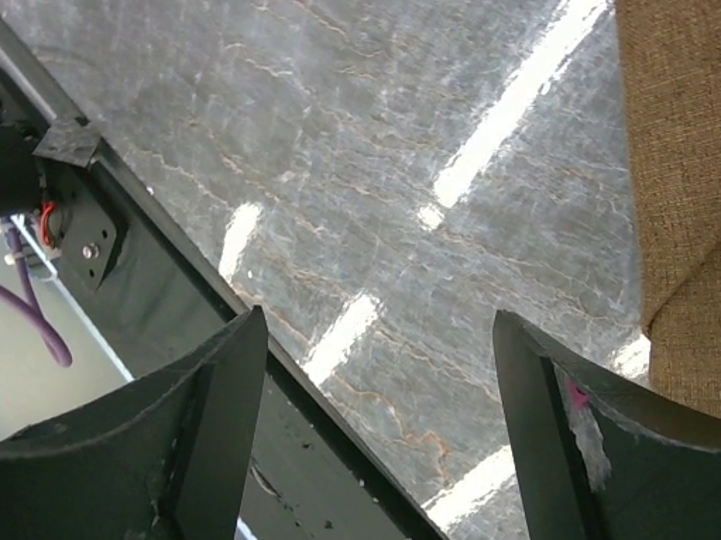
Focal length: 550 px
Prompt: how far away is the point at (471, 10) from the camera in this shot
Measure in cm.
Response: Maybe 20.4 cm.

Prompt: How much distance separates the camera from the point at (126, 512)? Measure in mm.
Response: Around 72 mm.

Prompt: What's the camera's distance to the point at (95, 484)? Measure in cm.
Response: Around 6.5 cm.

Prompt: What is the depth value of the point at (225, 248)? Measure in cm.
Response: About 32.5 cm.

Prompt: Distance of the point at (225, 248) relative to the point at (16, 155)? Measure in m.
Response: About 0.176 m apart.

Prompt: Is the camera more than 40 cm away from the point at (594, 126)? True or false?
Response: False.

